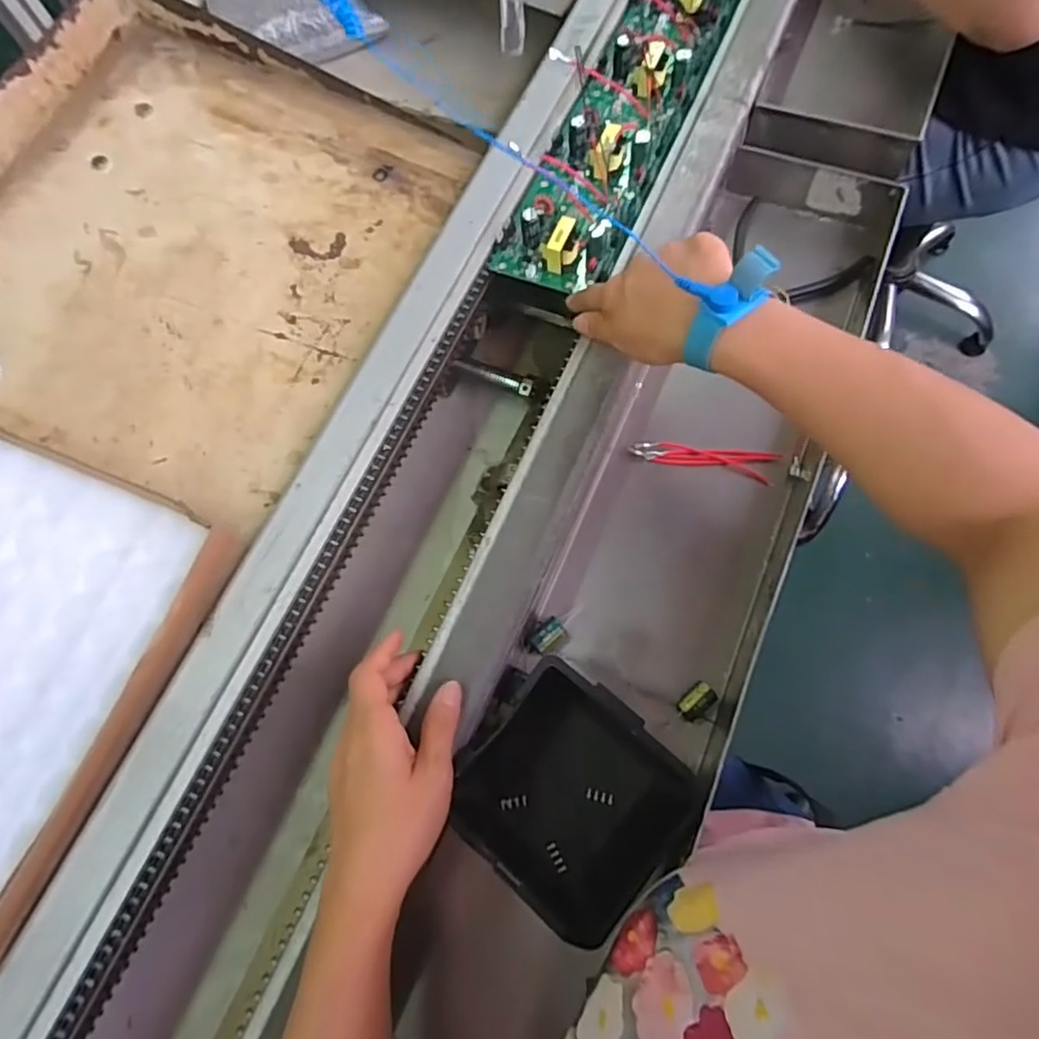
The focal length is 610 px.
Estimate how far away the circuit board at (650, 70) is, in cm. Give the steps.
Opposite edges: (688, 17), (629, 107)
Physical size ≈ 10.1 cm
Size in pixels = √((688 − 629)² + (107 − 17)²) = 108 px
Depth = focal length × physical size / size in pixels = 610 × 10.1 / 108 = 57.0 cm
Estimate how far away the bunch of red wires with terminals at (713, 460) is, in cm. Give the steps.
Opposite edges: (628, 450), (763, 475)
Physical size ≈ 11.4 cm
Size in pixels = √((763 − 628)² + (475 − 450)²) = 137 px
Depth = focal length × physical size / size in pixels = 610 × 11.4 / 137 = 50.8 cm
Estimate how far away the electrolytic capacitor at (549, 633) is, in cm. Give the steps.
Opposite edges: (529, 652), (561, 620)
Physical size ≈ 3.4 cm
Size in pixels = √((561 − 529)² + (652 − 620)²) = 45 px
Depth = focal length × physical size / size in pixels = 610 × 3.4 / 45 = 46.1 cm
